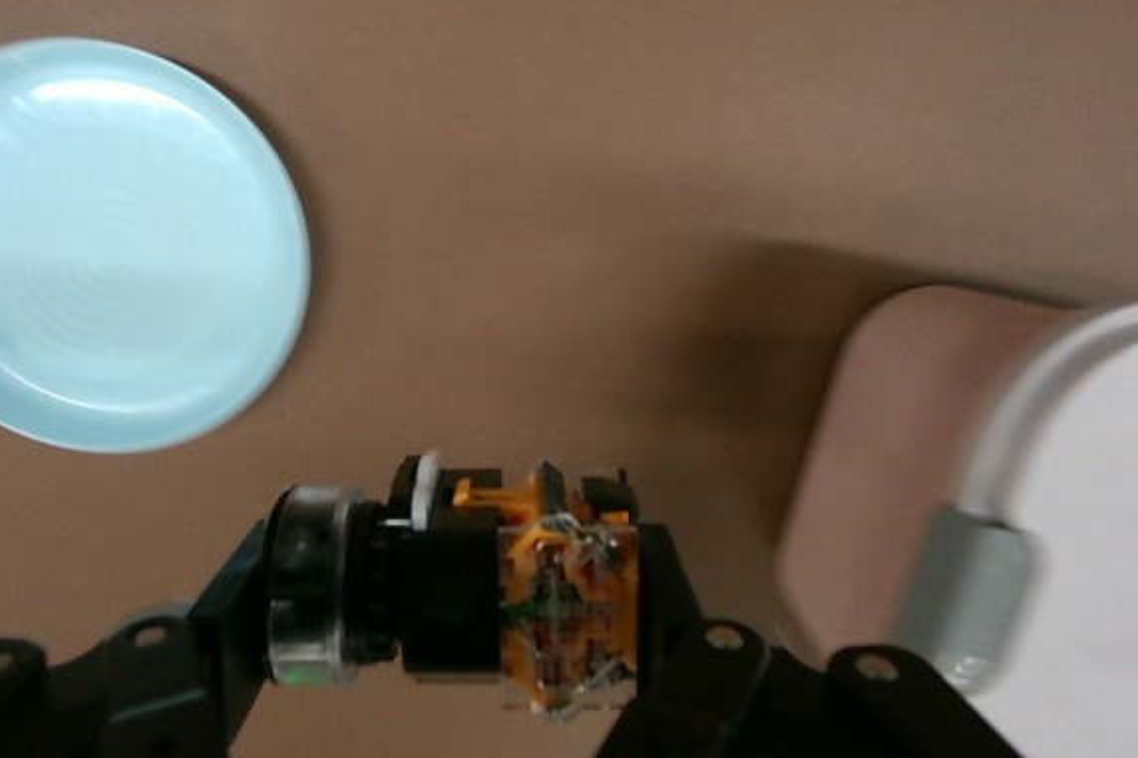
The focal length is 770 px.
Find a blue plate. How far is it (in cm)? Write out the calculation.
Pixel: (82, 243)
Edges: (0, 423), (178, 67)
Size in pixels = √((178 - 0)² + (423 - 67)²) = 398 px
Real size ≈ 18.5 cm
Distance from the camera = focal length · real size / size in pixels = 770 · 18.5 / 398 = 35.8 cm
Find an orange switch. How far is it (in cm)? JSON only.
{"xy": [550, 599], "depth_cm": 13.0}
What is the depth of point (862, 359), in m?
0.37
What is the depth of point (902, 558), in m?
0.30
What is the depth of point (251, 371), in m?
0.36
